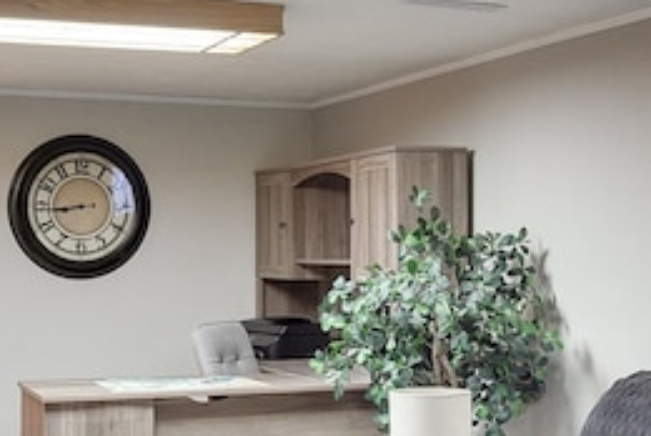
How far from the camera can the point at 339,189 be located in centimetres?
667

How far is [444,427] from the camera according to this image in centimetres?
373

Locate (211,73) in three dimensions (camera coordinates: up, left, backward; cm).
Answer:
(70, 56, -573)

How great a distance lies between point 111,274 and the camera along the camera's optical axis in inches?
253

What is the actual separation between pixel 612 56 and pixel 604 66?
0.17 ft

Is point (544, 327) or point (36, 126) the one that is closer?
point (544, 327)

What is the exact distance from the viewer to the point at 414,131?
591cm

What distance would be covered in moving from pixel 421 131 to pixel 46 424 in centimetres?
244

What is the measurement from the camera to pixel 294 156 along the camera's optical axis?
22.8 feet

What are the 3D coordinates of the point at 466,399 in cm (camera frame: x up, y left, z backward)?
(-60, -46, -383)

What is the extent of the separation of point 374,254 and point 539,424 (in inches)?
44.0

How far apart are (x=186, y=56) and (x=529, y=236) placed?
66.6 inches

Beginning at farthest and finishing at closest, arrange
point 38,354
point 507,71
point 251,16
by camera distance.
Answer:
point 38,354, point 507,71, point 251,16

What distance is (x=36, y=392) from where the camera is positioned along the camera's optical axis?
14.9ft

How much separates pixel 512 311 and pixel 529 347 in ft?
0.64

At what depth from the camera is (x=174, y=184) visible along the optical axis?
6594 mm

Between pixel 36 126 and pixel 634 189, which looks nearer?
pixel 634 189

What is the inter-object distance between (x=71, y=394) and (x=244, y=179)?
2.54m

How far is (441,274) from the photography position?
4.93 m

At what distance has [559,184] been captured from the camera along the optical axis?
4.87 metres

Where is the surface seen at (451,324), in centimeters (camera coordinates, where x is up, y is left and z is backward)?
(-43, -50, -468)

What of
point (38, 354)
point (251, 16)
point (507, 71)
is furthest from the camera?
point (38, 354)
